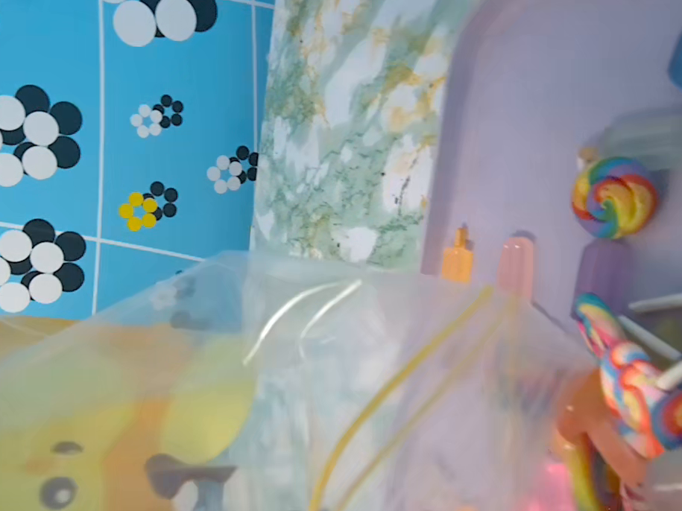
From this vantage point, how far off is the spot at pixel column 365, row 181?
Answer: 13.3 inches.
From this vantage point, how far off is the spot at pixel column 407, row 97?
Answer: 11.7 inches.
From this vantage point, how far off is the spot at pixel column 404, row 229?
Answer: 11.4 inches.
